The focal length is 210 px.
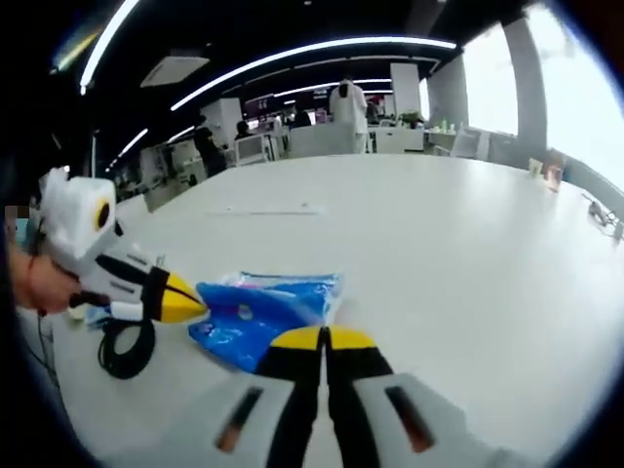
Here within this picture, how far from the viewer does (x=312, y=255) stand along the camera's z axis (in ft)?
0.858

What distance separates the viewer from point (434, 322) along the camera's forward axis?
0.493 ft

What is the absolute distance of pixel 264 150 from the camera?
2.849 meters

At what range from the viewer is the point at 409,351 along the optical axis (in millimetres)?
133

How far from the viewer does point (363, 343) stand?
0.299 ft

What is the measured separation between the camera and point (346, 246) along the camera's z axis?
10.61 inches

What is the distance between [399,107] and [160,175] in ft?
21.232

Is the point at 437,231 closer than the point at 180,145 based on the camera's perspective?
Yes

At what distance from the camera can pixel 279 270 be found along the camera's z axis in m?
0.244

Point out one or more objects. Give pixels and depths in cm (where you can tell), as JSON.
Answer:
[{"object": "packet", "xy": [255, 318], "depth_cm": 15.4}, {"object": "black cable coil", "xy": [122, 346]}]

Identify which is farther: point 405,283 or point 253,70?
point 253,70

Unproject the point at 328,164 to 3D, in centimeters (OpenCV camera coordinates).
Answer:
(2.7, -26.8, 72.2)

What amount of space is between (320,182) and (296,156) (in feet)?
2.721

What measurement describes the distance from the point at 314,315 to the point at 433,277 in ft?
0.460

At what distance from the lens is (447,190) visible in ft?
1.291

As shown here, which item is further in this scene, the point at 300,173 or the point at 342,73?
the point at 342,73

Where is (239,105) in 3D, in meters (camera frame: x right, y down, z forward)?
(-2.430, -3.923, 4.847)

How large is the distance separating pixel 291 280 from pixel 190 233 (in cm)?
32.7
